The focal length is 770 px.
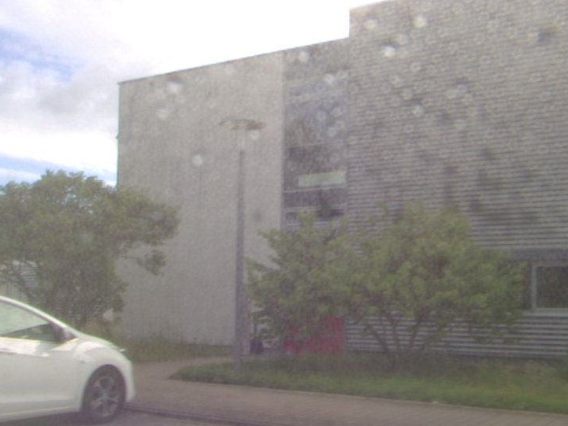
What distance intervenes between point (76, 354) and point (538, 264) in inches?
464

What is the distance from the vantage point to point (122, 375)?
354 inches

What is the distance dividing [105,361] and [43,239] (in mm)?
6309

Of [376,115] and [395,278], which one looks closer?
[395,278]

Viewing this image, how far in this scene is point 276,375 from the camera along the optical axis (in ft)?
41.3

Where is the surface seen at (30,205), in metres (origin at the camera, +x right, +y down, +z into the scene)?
(-5.12, -0.15, 15.50)

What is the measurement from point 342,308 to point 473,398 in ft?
9.97

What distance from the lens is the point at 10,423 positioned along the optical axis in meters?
8.27

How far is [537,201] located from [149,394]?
10.3m

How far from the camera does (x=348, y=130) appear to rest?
24.3 m

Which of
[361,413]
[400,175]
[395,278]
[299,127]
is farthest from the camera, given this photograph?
[299,127]

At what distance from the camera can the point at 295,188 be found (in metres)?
21.4

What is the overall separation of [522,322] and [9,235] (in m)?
11.0

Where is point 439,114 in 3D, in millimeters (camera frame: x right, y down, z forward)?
(3674, -2220, 18662)

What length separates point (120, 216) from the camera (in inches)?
603

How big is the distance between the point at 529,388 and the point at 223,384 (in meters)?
4.79

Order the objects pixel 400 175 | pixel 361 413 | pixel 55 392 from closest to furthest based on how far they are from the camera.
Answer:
1. pixel 55 392
2. pixel 361 413
3. pixel 400 175

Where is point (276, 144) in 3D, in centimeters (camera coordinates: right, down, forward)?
(-21, -175, 2110)

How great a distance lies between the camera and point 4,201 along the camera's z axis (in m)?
15.6

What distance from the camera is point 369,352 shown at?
1609cm

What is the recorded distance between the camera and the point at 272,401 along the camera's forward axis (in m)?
10.3

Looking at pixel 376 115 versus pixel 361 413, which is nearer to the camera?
pixel 361 413

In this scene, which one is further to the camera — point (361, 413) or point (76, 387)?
point (361, 413)
